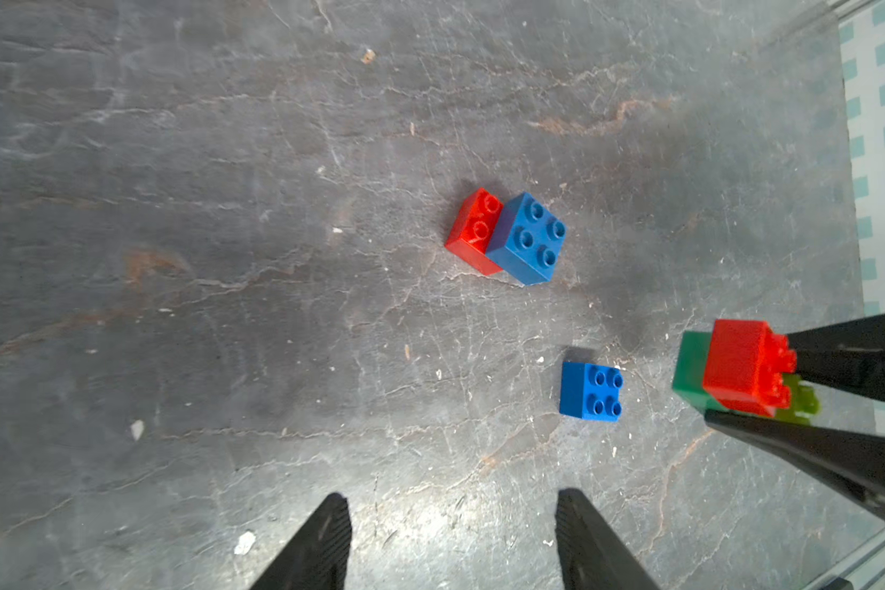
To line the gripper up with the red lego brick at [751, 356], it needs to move 13 cm right.
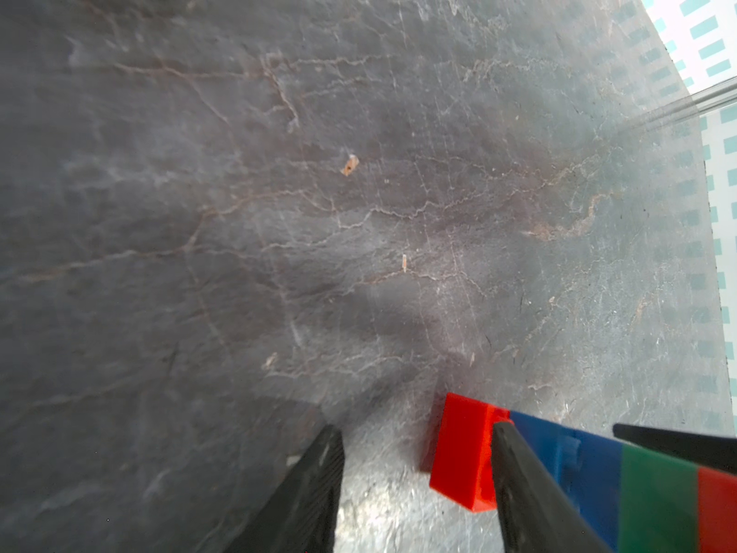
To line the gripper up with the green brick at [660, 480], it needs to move 7 cm right.
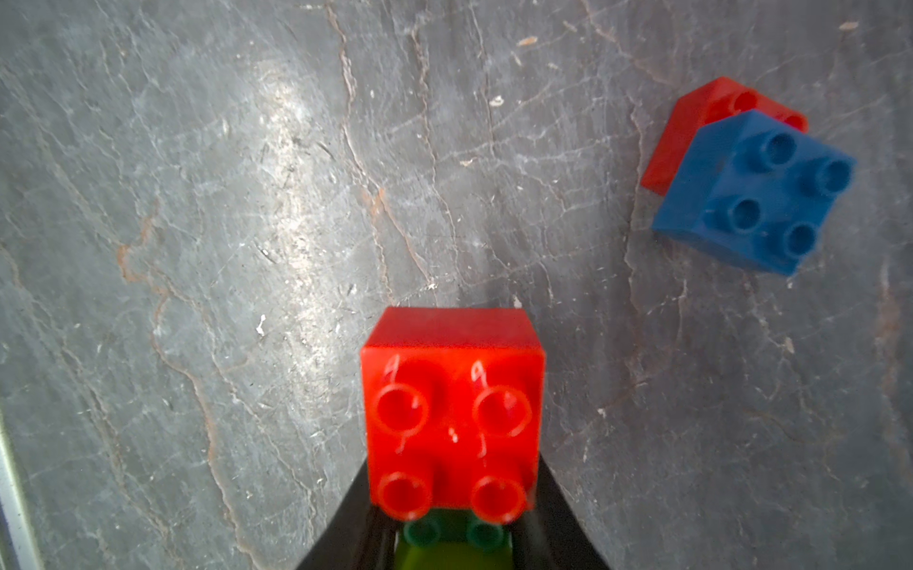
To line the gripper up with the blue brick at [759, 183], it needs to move 8 cm right.
